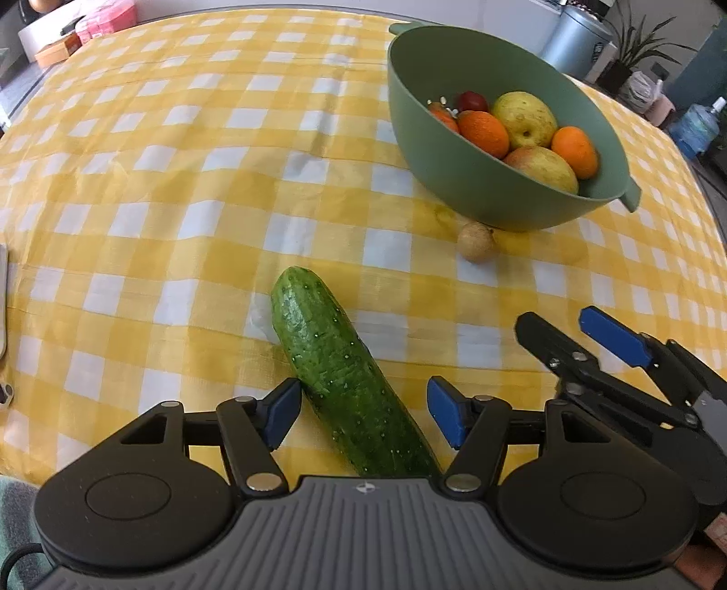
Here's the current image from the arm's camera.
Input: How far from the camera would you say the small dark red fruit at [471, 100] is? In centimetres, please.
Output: 24.6 centimeters
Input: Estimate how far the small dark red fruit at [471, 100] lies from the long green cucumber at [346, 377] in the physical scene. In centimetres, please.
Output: 25.5 centimeters
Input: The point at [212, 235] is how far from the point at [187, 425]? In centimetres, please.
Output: 13.8 centimeters
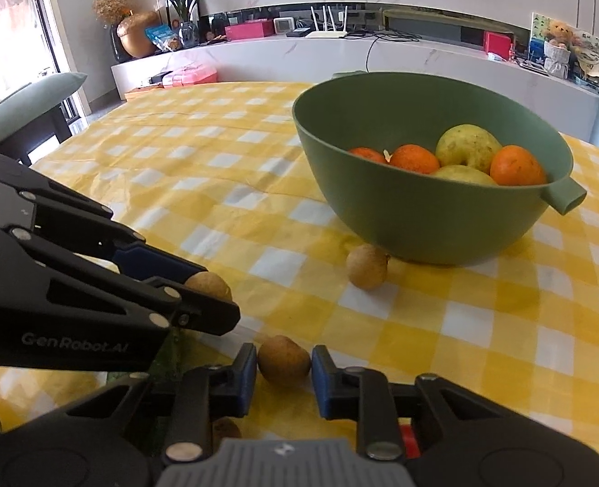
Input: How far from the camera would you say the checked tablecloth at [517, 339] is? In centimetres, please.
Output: 15.8 centimeters
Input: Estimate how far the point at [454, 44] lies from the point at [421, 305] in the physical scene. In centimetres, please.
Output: 177.5 centimeters
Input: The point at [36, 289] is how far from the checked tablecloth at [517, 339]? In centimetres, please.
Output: 21.5 centimeters
